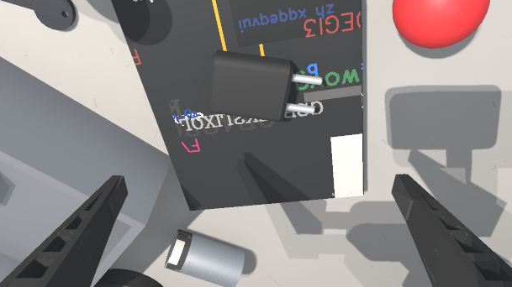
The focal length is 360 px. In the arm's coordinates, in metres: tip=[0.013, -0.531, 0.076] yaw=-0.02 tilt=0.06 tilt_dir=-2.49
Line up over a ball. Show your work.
Ball: at (439, 13)
Where the gripper would land: (263, 92)
Gap right in the image ~ 0.079 m
Gap up in the image ~ 0.046 m
Image right, in the arm's axes = (cos(yaw), sin(yaw)) = (cos(-0.02), sin(-0.02)) = (1.000, -0.020)
Image up, in the arm's axes = (-sin(yaw), cos(yaw)) = (0.020, 1.000)
Move = gap right * image right + gap up * image up = 0.079 * (1.000, -0.020) + 0.046 * (0.020, 1.000) = (0.080, 0.044) m
New position = tip + move = (0.013, -0.531) + (0.080, 0.044) = (0.093, -0.487) m
Distance to move = sqrt(0.080**2 + 0.044**2) = 0.091 m
Already lined up (within 0.02 m)? 0.091 >= 0.02, so no
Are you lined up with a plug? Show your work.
Plug: at (253, 86)
Where the gripper would land: (263, 92)
Gap right in the image ~ -0.005 m
Gap up in the image ~ 0.004 m
Image right, in the arm's axes = (cos(yaw), sin(yaw)) = (cos(-0.02), sin(-0.02)) = (1.000, -0.020)
Image up, in the arm's axes = (-sin(yaw), cos(yaw)) = (0.020, 1.000)
Move = gap right * image right + gap up * image up = -0.005 * (1.000, -0.020) + 0.004 * (0.020, 1.000) = (-0.005, 0.004) m
New position = tip + move = (0.013, -0.531) + (-0.005, 0.004) = (0.008, -0.527) m
Distance to move = sqrt((-0.005)**2 + 0.004**2) = 0.006 m
Lined up (within 0.02 m)? 0.006 < 0.02, so yes
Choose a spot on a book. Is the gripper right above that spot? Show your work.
Book: at (245, 147)
Where the gripper would land: (263, 92)
Gap right in the image ~ -0.012 m
Gap up in the image ~ -0.049 m
Image right, in the arm's axes = (cos(yaw), sin(yaw)) = (cos(-0.02), sin(-0.02)) = (1.000, -0.020)
Image up, in the arm's axes = (-sin(yaw), cos(yaw)) = (0.020, 1.000)
Move = gap right * image right + gap up * image up = -0.012 * (1.000, -0.020) + (-0.049) * (0.020, 1.000) = (-0.013, -0.049) m
New position = tip + move = (0.013, -0.531) + (-0.013, -0.049) = (0.000, -0.580) m
Distance to move = sqrt((-0.013)**2 + (-0.049)**2) = 0.051 m
Lined up (within 0.02 m)? 0.051 >= 0.02, so no
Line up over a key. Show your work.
Key: at (44, 6)
Where the gripper would land: (263, 92)
Gap right in the image ~ -0.130 m
Gap up in the image ~ 0.041 m
Image right, in the arm's axes = (cos(yaw), sin(yaw)) = (cos(-0.02), sin(-0.02)) = (1.000, -0.020)
Image up, in the arm's axes = (-sin(yaw), cos(yaw)) = (0.020, 1.000)
Move = gap right * image right + gap up * image up = -0.130 * (1.000, -0.020) + 0.041 * (0.020, 1.000) = (-0.129, 0.044) m
New position = tip + move = (0.013, -0.531) + (-0.129, 0.044) = (-0.116, -0.487) m
Distance to move = sqrt((-0.129)**2 + 0.044**2) = 0.136 m
Already lined up (within 0.02 m)? 0.136 >= 0.02, so no
